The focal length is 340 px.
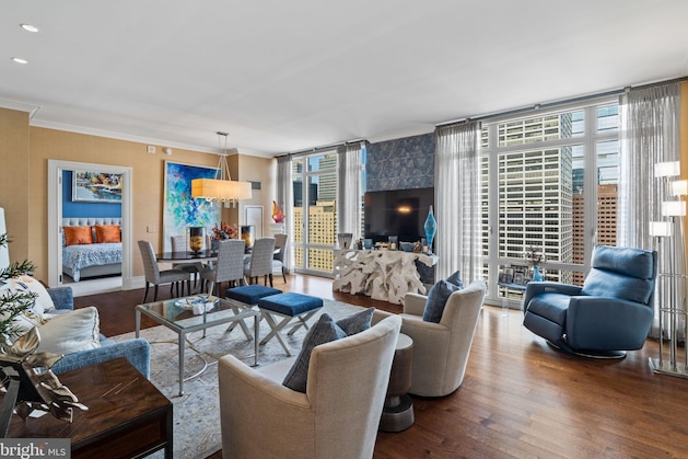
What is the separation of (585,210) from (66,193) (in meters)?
10.3

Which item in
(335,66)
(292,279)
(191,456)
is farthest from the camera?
(292,279)

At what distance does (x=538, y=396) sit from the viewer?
261cm

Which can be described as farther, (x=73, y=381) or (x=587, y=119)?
(x=587, y=119)

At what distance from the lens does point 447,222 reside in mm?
5388

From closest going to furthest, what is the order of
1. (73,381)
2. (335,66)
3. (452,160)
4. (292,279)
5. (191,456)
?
(73,381) < (191,456) < (335,66) < (452,160) < (292,279)

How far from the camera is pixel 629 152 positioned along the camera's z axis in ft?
12.9

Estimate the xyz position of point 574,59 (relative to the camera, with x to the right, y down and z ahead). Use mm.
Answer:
(2220, -1630, 3309)

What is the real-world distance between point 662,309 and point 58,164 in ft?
26.5

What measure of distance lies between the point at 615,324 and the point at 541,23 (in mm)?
2744

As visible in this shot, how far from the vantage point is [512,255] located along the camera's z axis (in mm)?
5093

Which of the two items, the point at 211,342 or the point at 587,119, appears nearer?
the point at 211,342

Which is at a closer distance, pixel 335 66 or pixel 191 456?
pixel 191 456

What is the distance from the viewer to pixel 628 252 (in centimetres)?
350

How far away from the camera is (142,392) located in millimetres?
1380

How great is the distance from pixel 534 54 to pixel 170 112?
4.70 metres

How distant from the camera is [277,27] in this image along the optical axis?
281cm

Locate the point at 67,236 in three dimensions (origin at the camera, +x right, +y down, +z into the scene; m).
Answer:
(-6.21, 0.15, 7.74)

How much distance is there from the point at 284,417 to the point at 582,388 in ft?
8.39

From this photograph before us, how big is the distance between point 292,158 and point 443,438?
6.96 metres

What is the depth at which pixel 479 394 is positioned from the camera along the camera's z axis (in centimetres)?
262

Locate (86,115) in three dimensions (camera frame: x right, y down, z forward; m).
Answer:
(-3.88, -1.72, 5.21)

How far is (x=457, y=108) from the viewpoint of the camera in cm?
480
